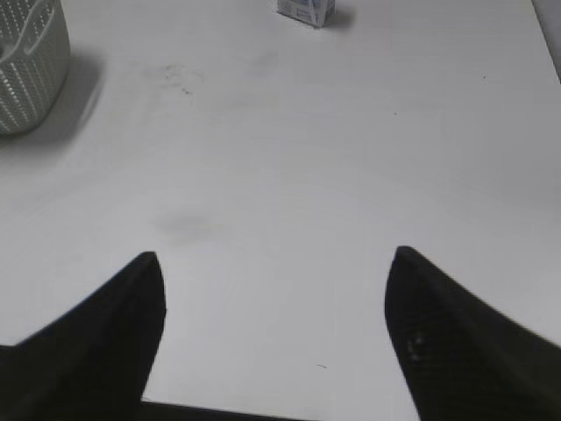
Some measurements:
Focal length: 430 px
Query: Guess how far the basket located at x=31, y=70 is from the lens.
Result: 36.6 cm
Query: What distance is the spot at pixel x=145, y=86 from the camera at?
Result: 44.9 cm
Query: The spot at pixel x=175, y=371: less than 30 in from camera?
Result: yes
